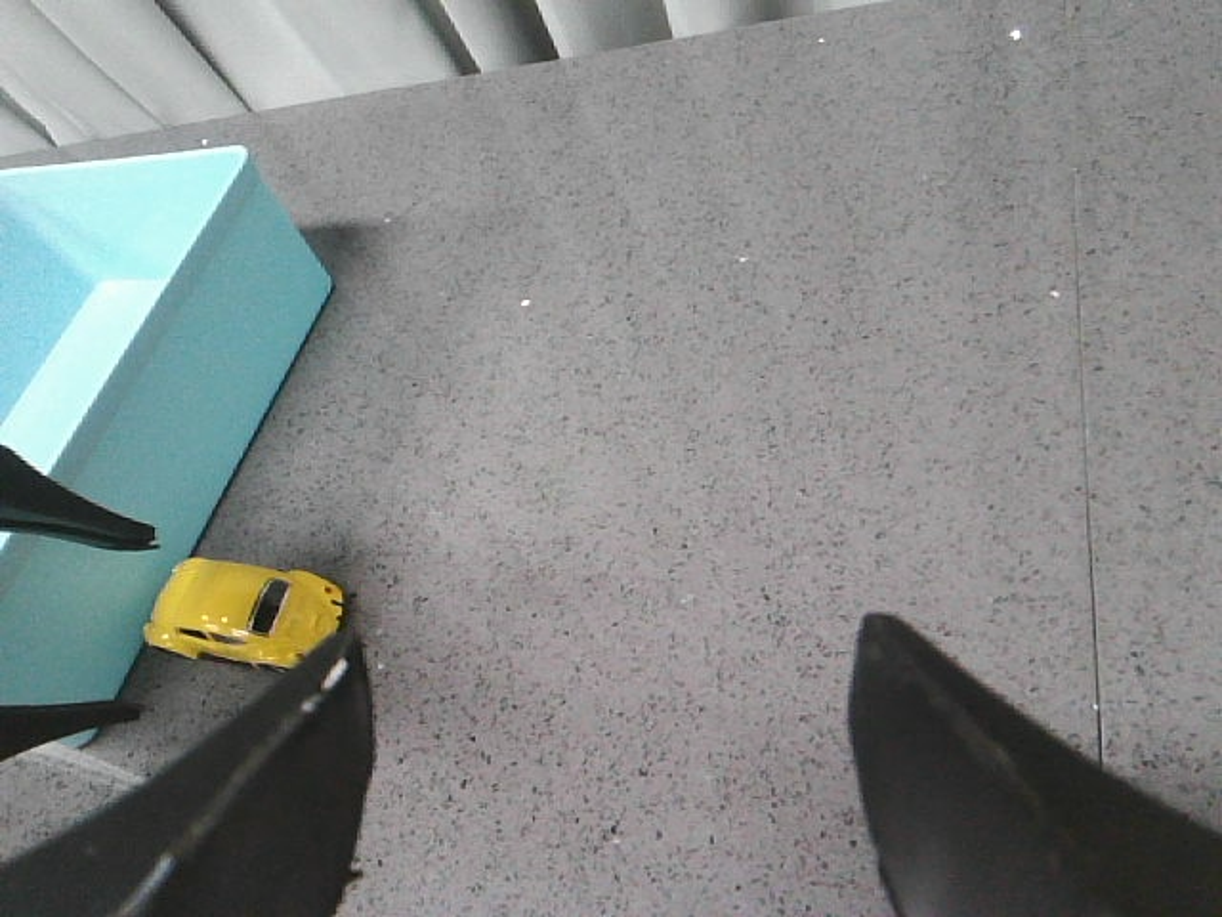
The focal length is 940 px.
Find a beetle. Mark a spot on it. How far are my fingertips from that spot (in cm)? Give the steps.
Where the fingertips would meet: at (629, 694), depth ≈ 11.7 cm
Beetle: at (245, 612), depth ≈ 43.0 cm
Forward = object depth - fingertip depth = 43.0 - 11.7 = 31.3 cm
Right of the fingertips ≈ -16.7 cm
Down from the fingertips ≈ 4.8 cm
Distance = √(forward² + right² + down²) = √(31.3² + (-16.7)² + 4.8²) = 35.8 cm
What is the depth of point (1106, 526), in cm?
35.7
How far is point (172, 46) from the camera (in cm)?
70.9
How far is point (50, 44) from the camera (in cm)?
72.5
